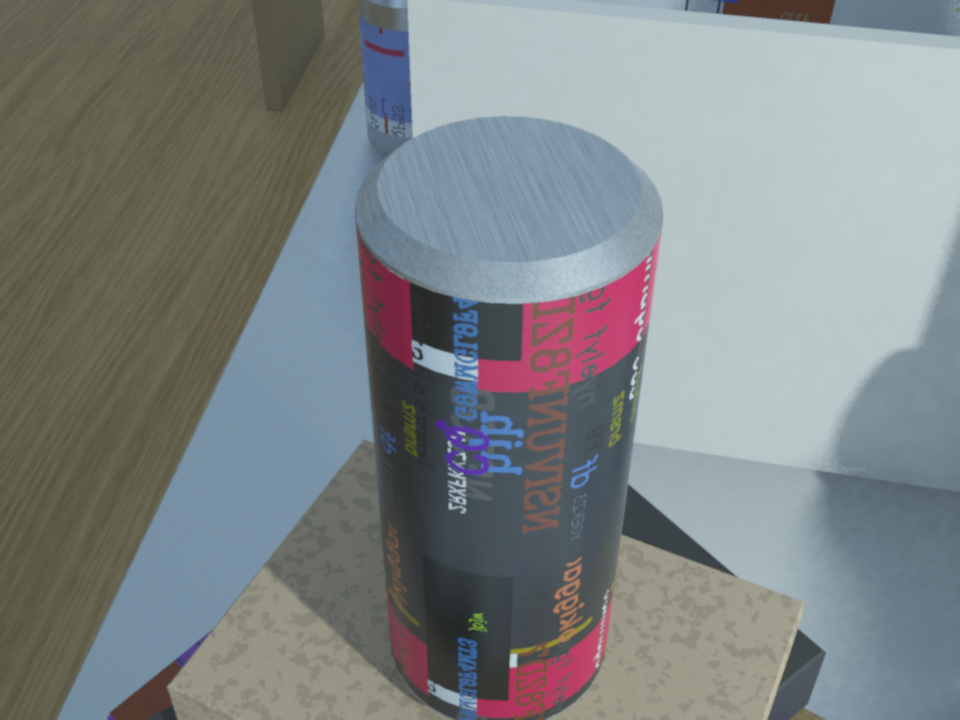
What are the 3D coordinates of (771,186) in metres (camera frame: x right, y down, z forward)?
(0.116, -0.069, 0.457)

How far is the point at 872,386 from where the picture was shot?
513mm

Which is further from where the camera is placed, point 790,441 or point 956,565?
point 790,441

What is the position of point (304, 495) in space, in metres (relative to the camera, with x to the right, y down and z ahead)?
(-0.083, 0.064, 0.540)

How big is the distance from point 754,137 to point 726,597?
21.5cm

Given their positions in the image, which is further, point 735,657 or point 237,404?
point 237,404

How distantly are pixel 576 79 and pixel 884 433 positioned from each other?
22.4 cm

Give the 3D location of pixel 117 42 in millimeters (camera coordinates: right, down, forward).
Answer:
(-857, -751, 2706)

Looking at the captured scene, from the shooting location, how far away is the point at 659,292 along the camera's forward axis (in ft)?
1.651

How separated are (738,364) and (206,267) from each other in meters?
1.657

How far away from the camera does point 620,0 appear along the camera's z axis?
574mm

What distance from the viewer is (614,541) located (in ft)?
0.782

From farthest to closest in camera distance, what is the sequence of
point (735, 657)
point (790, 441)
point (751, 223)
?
point (790, 441) > point (751, 223) > point (735, 657)

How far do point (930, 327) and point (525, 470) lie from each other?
1.107ft

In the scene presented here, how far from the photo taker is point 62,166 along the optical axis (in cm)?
230.0

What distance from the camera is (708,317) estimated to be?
506 mm

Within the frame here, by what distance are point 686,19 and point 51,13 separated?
275.0 centimetres

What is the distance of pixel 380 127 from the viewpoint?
2.483 ft

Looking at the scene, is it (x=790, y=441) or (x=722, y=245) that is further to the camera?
(x=790, y=441)

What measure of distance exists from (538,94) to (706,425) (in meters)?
0.188

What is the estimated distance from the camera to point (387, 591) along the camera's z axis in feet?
0.847

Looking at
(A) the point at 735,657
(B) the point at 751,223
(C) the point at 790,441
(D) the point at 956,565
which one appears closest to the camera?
(A) the point at 735,657

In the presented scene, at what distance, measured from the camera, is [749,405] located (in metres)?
0.535
